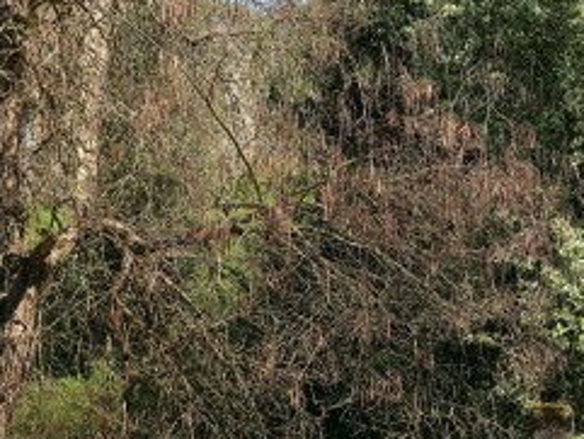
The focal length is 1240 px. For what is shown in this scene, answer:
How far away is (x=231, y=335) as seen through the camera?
37.0 ft

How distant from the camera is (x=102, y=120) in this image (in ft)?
32.3

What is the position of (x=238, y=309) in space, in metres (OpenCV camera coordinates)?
(-0.45, 0.77, 10.95)

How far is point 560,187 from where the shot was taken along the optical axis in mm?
13595

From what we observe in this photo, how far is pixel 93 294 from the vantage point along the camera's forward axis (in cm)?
1027

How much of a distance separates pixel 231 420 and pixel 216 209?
1.76 m

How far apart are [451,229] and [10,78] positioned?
4.83m

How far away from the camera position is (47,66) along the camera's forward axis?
939cm

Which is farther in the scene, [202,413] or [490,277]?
[490,277]

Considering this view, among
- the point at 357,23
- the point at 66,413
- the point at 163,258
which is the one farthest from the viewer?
the point at 357,23

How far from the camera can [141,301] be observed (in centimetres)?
986

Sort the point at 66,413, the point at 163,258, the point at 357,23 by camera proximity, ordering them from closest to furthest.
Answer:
the point at 163,258, the point at 66,413, the point at 357,23

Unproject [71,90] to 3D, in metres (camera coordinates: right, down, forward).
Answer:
(-1.61, -0.96, 9.50)

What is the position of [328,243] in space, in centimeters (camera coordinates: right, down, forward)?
(33, 22, 1129)

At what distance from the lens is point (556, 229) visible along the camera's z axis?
42.6 ft

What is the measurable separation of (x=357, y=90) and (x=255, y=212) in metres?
4.93

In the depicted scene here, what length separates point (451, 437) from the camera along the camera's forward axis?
12.4 m

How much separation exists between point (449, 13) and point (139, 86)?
6134 millimetres

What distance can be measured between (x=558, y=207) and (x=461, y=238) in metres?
1.95

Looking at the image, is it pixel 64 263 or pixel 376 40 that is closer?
pixel 64 263

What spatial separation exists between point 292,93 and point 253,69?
1741mm

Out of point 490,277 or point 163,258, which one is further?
point 490,277

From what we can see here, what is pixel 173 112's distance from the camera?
9.99 metres
